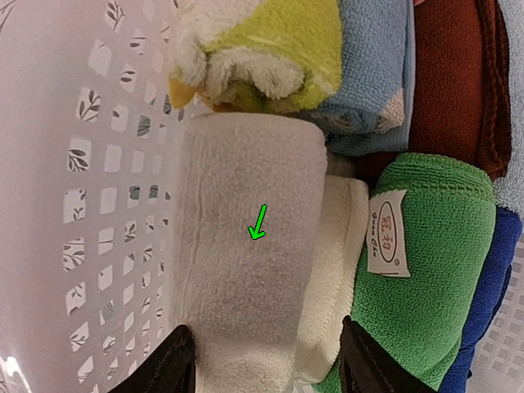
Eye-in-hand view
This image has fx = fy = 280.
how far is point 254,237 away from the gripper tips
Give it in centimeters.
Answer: 4.2 centimetres.
